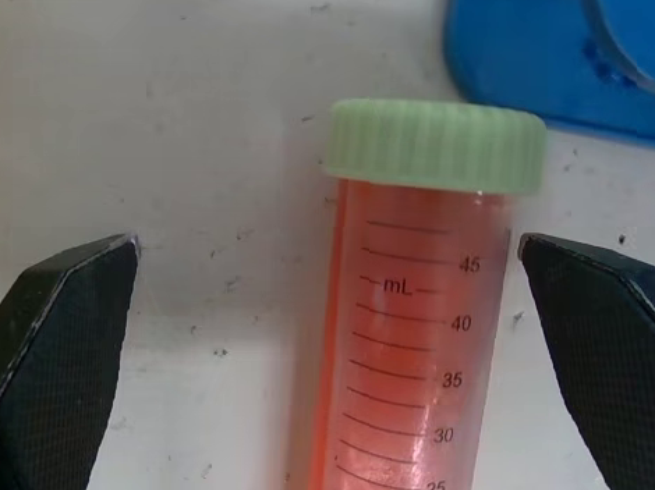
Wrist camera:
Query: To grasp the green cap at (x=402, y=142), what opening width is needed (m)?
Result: roughly 0.013 m
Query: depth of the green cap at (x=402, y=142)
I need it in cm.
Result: Approximately 8.7 cm.
